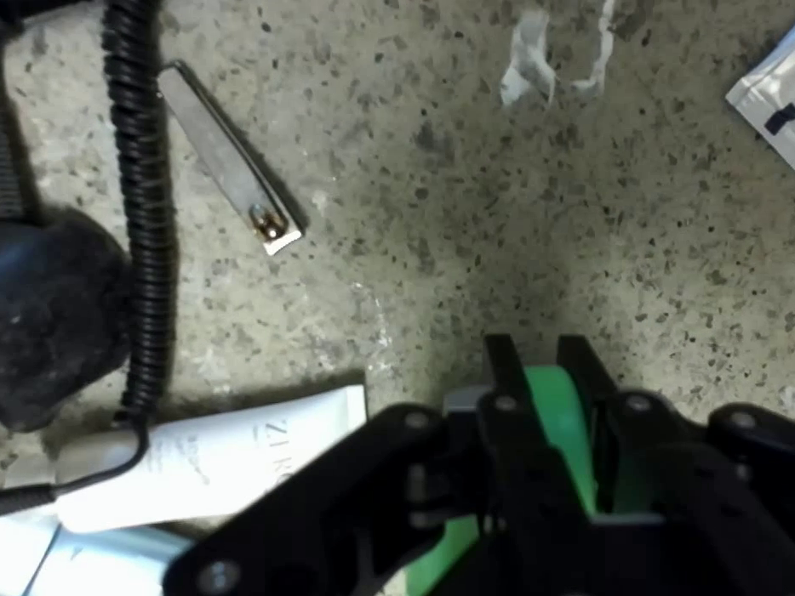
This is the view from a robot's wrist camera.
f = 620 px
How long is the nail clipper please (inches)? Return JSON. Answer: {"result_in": 2.3}
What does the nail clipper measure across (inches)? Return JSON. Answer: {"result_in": 0.5}
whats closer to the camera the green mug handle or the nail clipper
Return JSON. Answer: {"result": "green mug handle"}
